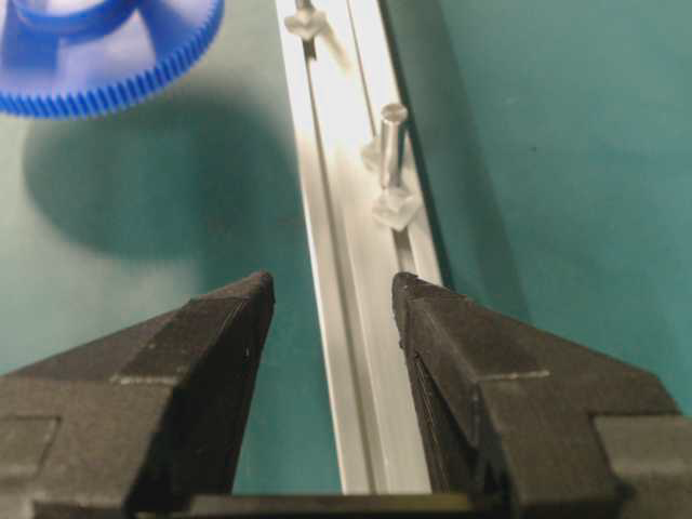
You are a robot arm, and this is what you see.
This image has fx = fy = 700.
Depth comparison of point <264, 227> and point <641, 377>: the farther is point <264, 227>.
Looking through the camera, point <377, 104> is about 39.0cm away.
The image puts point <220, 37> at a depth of 44.2cm.
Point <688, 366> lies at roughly 33.6cm from the camera.
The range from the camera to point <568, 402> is 8.6cm.
